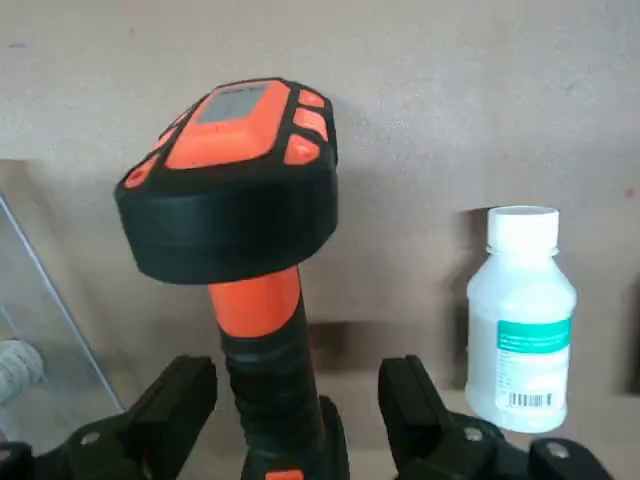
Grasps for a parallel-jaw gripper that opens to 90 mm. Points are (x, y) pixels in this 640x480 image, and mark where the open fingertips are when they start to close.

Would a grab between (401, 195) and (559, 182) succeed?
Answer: No

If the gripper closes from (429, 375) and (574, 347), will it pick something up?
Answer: Yes

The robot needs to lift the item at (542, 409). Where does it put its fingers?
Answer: [[421, 316], [591, 296]]

